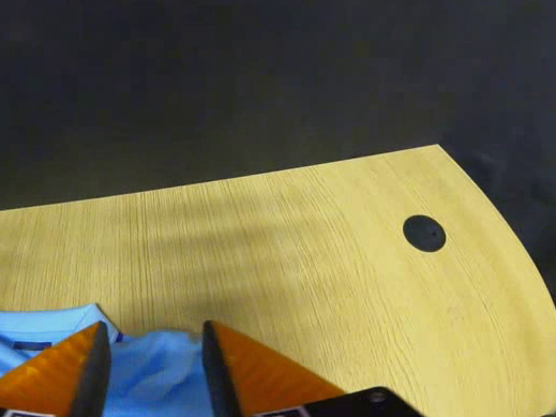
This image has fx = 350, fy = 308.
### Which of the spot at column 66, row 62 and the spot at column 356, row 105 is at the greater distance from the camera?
The spot at column 356, row 105.

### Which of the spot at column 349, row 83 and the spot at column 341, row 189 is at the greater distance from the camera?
The spot at column 341, row 189.

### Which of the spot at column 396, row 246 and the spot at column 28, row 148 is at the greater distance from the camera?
The spot at column 396, row 246.

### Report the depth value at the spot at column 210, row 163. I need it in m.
0.336 m.

